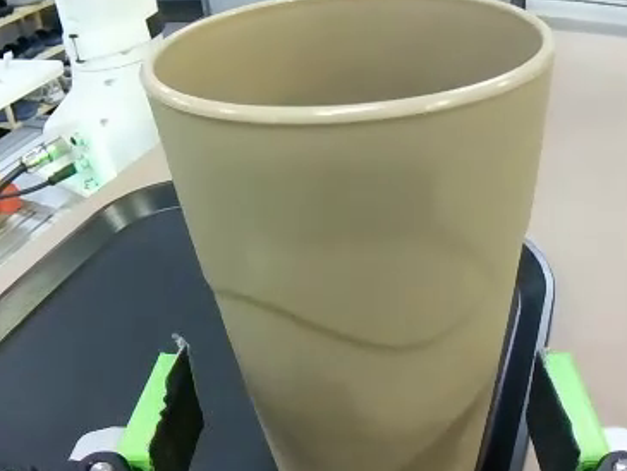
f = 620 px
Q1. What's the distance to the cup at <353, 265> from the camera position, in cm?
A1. 10.3 centimeters

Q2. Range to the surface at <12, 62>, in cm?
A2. 103.3 centimeters

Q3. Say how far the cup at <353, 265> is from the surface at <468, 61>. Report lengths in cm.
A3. 6.9 centimeters

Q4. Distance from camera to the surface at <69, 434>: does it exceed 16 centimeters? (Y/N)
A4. Y

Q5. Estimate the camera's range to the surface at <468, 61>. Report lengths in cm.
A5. 14.3 centimeters

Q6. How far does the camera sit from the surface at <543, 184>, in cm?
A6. 36.7 centimeters

